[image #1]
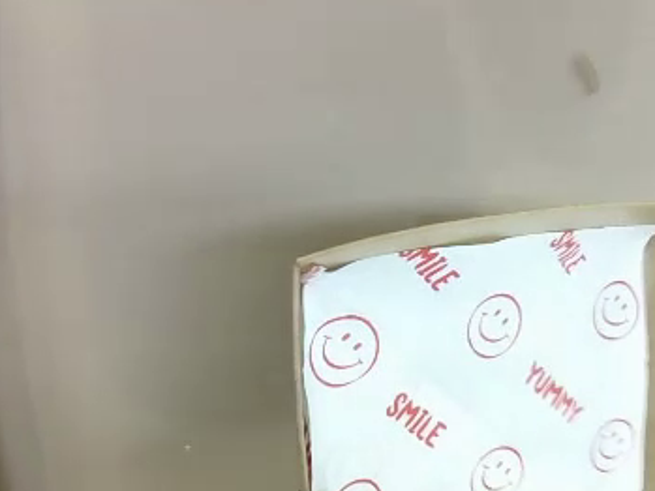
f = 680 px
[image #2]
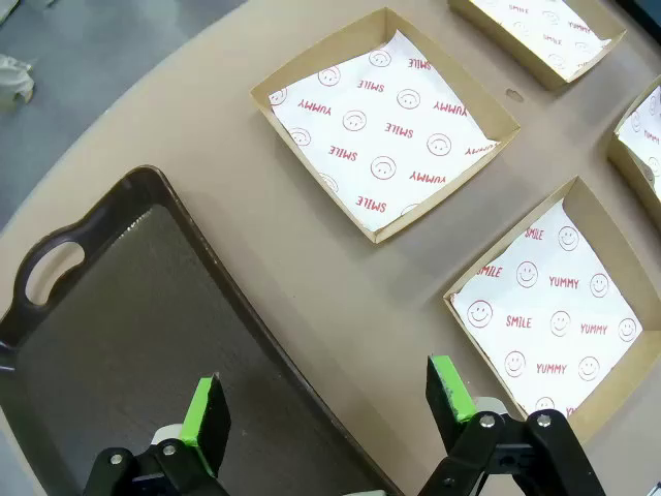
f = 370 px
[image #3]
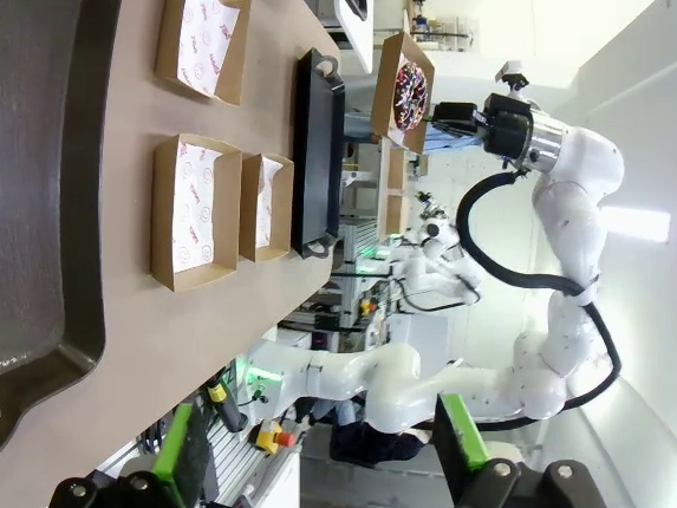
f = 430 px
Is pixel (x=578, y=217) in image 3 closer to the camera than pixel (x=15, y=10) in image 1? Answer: no
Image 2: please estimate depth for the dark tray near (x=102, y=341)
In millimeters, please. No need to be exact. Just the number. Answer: 258
